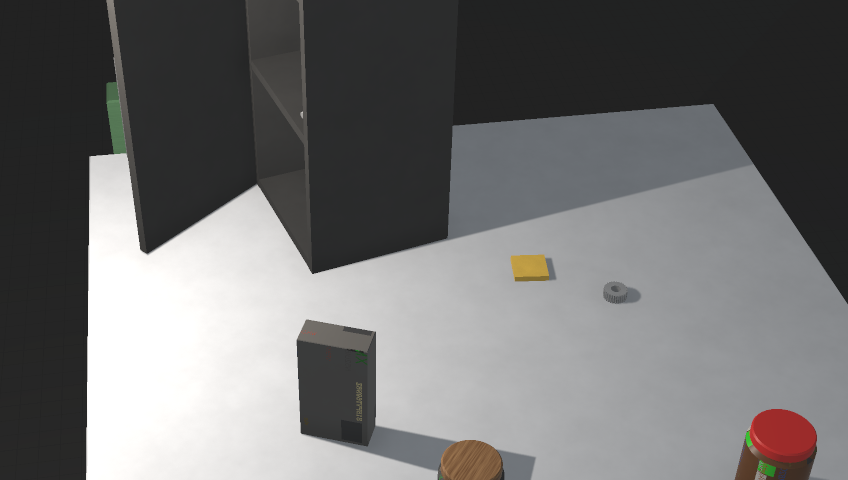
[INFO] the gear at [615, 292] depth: 6.2 feet.
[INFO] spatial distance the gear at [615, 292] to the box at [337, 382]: 1.6 feet.
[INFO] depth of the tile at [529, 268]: 6.4 feet.
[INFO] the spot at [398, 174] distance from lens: 6.2 feet.
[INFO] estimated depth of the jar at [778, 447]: 5.0 feet.
